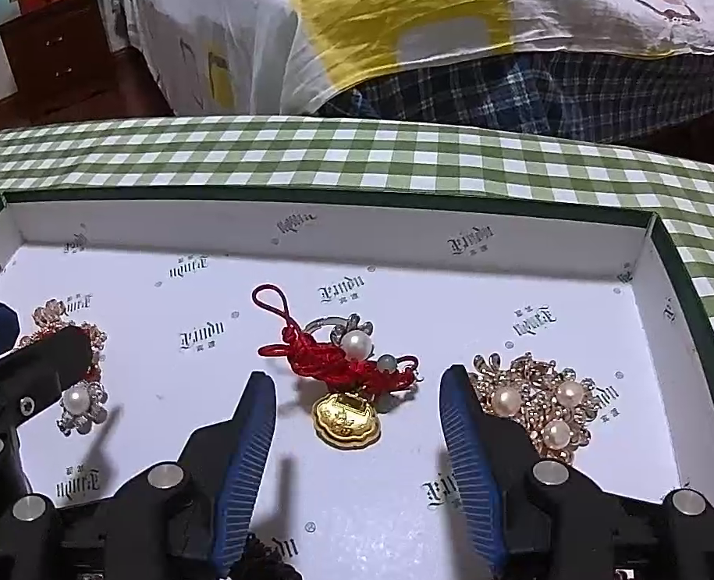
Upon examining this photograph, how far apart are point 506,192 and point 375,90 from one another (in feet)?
0.539

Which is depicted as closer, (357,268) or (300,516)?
(300,516)

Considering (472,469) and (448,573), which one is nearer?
(472,469)

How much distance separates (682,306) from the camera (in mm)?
143

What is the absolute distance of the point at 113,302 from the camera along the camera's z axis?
0.643 feet

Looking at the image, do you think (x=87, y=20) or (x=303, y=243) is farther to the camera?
(x=87, y=20)

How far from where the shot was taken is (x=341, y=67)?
0.343m

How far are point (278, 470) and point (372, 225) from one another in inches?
4.00

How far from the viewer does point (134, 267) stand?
21.1 cm

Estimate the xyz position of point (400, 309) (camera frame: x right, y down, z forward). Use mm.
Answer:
(17, 8, 185)

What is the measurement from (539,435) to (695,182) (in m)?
0.255

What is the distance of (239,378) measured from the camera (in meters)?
0.167

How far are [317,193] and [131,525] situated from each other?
14.8 cm

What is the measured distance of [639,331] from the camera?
0.169 m

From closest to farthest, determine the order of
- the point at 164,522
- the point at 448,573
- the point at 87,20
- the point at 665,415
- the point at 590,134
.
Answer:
the point at 164,522 < the point at 448,573 < the point at 665,415 < the point at 590,134 < the point at 87,20

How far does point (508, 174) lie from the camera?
0.279 meters

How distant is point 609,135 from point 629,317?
54.2cm

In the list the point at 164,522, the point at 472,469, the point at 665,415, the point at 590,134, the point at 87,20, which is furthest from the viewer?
the point at 87,20

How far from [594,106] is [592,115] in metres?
0.013

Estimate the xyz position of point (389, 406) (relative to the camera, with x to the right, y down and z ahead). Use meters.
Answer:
(0.011, 0.039, 0.157)

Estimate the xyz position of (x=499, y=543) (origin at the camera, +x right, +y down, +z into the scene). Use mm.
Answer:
(23, 41, 67)

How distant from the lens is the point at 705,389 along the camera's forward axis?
122 millimetres

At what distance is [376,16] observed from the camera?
0.347 m
